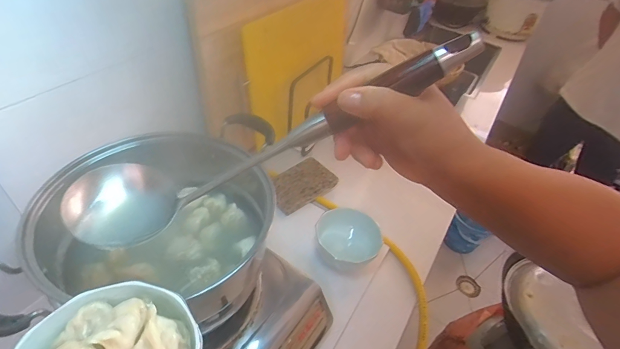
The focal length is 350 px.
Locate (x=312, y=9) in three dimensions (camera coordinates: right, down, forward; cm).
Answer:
(0.8, -47.1, 100.1)

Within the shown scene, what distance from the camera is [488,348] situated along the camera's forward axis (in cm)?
97.2

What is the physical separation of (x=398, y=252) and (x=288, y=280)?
0.31m

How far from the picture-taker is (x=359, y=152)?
0.917ft

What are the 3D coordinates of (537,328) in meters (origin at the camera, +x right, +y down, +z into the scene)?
(0.501, 0.340, 0.775)

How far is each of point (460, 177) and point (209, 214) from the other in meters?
0.42

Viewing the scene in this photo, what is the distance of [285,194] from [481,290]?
148.1 centimetres

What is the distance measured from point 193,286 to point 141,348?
21.0 cm

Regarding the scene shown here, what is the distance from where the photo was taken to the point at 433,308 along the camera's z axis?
1.65 m

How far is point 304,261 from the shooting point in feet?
2.46

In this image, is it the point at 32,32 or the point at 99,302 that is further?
the point at 32,32

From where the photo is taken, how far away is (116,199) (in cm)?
32.8

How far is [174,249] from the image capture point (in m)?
0.52

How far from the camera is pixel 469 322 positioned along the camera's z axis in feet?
3.50

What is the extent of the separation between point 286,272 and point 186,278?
0.19 meters

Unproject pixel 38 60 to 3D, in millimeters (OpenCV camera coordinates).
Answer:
(-734, -308, 951)

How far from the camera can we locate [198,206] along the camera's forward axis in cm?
58.0

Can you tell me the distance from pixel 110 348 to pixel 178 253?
24.7 centimetres

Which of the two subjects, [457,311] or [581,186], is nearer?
[581,186]

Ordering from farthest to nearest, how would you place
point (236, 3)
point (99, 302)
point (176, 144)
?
point (236, 3)
point (176, 144)
point (99, 302)

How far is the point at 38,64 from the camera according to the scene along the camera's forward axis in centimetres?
95.4

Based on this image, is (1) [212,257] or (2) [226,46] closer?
(1) [212,257]

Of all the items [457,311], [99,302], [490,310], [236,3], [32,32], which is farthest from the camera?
[457,311]
